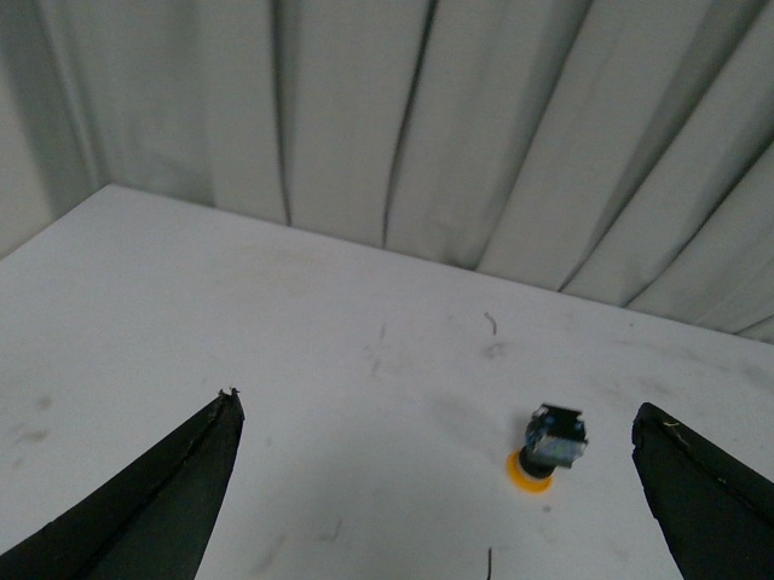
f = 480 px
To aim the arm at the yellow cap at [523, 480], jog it 10 cm right and 26 cm down.
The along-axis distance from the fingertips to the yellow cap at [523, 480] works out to 19 cm.
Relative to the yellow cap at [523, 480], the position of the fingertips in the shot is higher.
